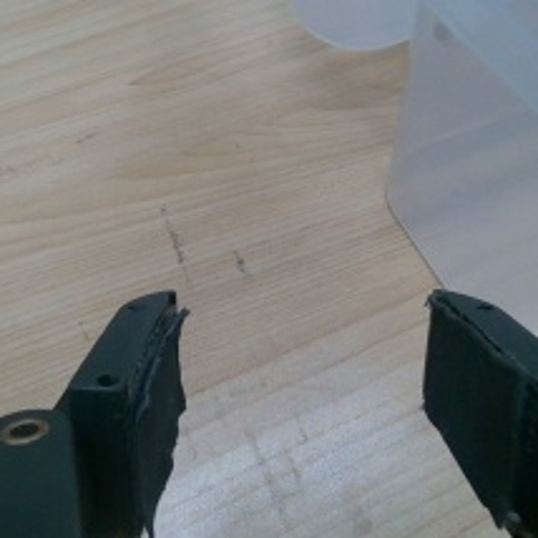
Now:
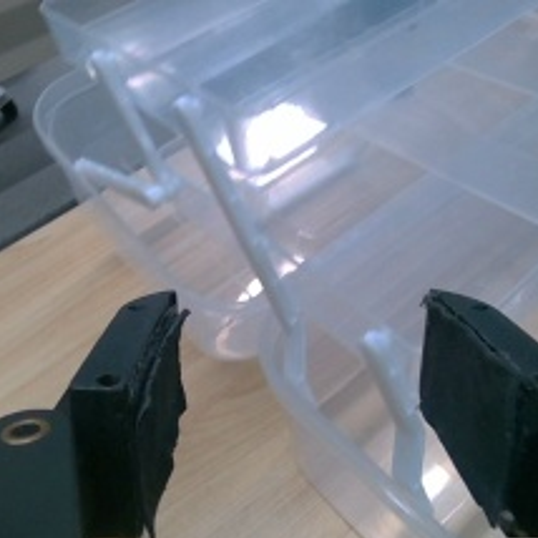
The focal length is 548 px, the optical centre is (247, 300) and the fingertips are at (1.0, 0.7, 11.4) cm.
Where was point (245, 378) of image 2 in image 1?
[343, 94]
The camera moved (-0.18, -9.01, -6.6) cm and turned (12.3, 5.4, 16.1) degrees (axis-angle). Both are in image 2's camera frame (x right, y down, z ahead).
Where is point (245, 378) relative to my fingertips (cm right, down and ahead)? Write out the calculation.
Same point in image 1: (343, 94)
Lens distortion: small
Without the rotation = (343, 94) rotated by (-12.3, -5.4, -16.1) degrees = (246, 210)
Parallax in y = 210 − 378 = -168 px
Pixels from centre = 210 − 300 = -90 px
Depth = (focal length × move down − pixels from centre × move ahead) / parallax = (548 × (-9.01) − (-90) × (-6.6)) / (-168) = (-4937.48 − 594) / (-168) = -5531.48 / (-168) = 32.9 cm
Right of the camera = (x − centre x) × depth / focal length = (245 − 247) × 32.9 / 548 = -0.1 cm
Down from the camera = (y − centre y) × depth / focal length = (378 − 300) × 32.9 / 548 = 4.7 cm
From the fingertips = (right, down, depth) − fingertips = (-0.1, 4.7, 32.9) − (1.0, 0.7, 11.4) = (-1.1, 4.0, 21.5) cm
Between the fingers? no
